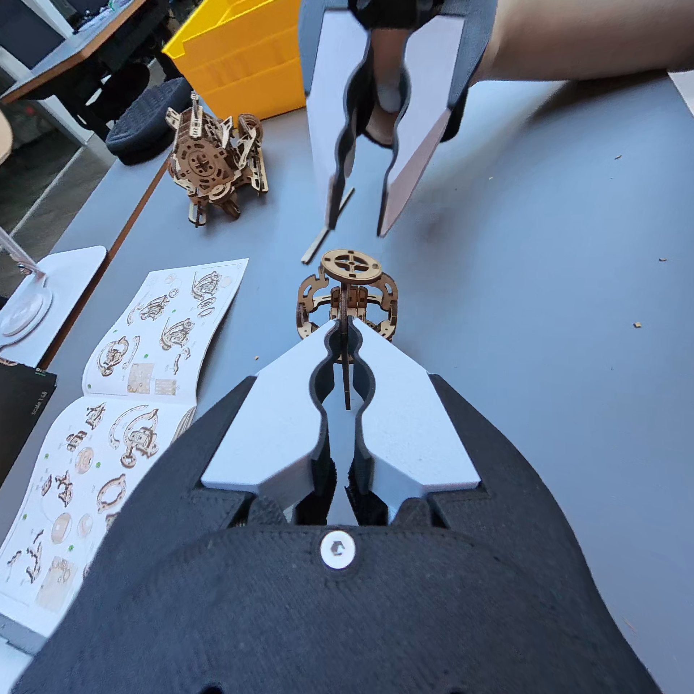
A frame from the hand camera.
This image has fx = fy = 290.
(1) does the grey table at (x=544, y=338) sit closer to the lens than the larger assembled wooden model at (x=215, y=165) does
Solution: Yes
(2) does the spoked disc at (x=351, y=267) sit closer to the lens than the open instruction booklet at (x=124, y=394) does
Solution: Yes
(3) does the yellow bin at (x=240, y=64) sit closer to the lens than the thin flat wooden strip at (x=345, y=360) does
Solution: No
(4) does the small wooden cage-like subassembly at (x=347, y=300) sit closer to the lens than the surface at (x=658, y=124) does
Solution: Yes
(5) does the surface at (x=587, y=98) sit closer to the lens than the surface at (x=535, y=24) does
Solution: No
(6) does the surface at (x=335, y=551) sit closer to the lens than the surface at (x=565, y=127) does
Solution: Yes
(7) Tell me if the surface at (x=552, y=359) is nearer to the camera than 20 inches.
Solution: Yes
